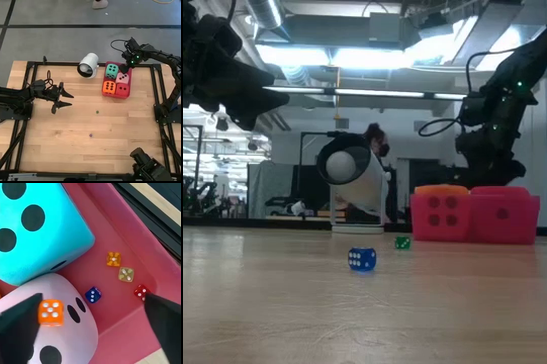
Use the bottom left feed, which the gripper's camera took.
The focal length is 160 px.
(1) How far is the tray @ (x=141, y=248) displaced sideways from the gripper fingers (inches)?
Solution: About 2.0 inches to the right.
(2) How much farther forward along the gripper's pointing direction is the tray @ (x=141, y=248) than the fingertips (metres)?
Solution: 0.067 metres in the pointing direction.
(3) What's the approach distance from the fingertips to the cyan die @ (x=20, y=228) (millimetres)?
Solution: 18 millimetres along the approach axis.
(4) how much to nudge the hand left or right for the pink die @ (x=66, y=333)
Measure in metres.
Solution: Approximately 0.021 metres to the left.
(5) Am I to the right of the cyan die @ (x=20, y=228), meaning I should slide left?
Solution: Yes.
